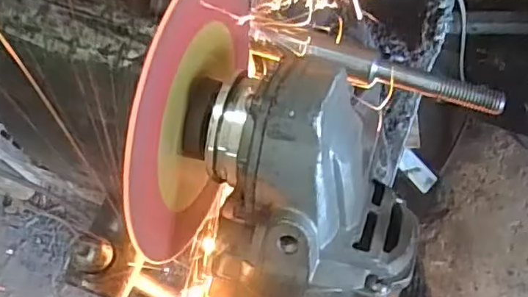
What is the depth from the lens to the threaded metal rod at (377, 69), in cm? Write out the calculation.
Opposite edges: (250, 29), (502, 111)
Physical size parallel to the image plane ≈ 10.7 cm
Size in pixels = √((502 − 250)² + (111 − 29)²) = 265 px
Focal length ≈ 580 px
Depth = focal length × physical size / size in pixels = 580 × 10.7 / 265 = 23.4 cm
